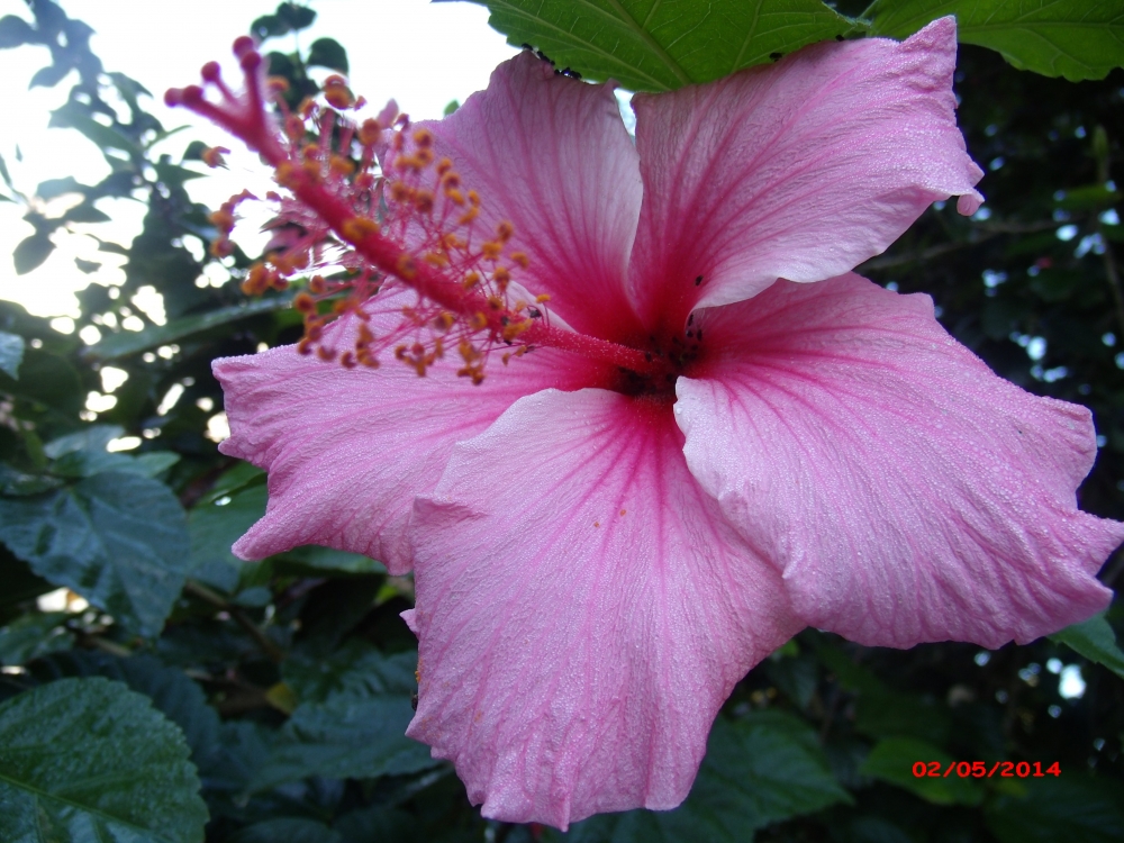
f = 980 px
The real-world width of the pink petal at <579, 612> is close to 6 centimetres.
Between the dark green leaf at <178, 329> and the pink petal at <579, 612>, the one more in the foreground is the pink petal.
The pistil appears at a camera distance of 15 centimetres.
